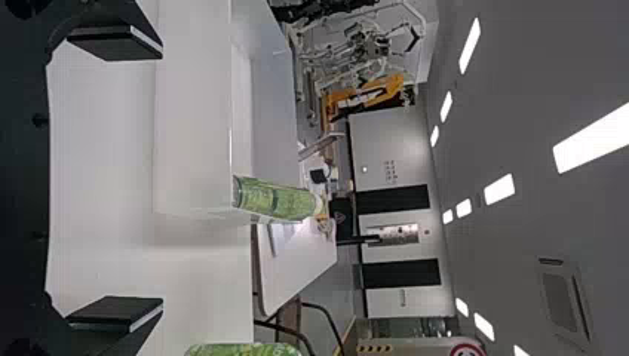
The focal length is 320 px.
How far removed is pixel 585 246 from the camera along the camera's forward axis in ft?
9.166

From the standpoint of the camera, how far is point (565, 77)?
2814 millimetres

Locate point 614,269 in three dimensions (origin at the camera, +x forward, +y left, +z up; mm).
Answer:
(2506, -2319, -726)

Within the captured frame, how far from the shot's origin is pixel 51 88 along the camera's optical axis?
0.230 metres

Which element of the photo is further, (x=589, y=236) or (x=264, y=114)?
(x=589, y=236)

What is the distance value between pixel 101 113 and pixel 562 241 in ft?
12.672

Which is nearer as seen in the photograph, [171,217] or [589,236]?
[171,217]

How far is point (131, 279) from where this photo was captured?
28.1 centimetres

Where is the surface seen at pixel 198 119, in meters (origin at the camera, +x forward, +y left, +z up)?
(0.323, 0.122, 0.058)

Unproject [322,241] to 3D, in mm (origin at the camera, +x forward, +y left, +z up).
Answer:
(1606, -19, -321)

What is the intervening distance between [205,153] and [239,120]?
0.250m

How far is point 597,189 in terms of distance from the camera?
2.594 meters

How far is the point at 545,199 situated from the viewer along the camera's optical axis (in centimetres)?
331.2

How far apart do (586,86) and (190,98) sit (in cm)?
329.3

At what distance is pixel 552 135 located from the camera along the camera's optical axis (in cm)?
307.7

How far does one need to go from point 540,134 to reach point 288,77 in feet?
11.655

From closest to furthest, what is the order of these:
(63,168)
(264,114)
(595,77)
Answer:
1. (63,168)
2. (264,114)
3. (595,77)

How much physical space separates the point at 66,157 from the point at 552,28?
3809mm

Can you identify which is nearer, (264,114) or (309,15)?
(264,114)

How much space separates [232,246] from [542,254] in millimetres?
3986

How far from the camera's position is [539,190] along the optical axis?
3.394 m

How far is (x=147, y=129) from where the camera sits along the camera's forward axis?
1.065ft

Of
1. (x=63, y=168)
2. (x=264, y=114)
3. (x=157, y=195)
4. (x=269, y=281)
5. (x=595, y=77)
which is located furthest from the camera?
(x=595, y=77)
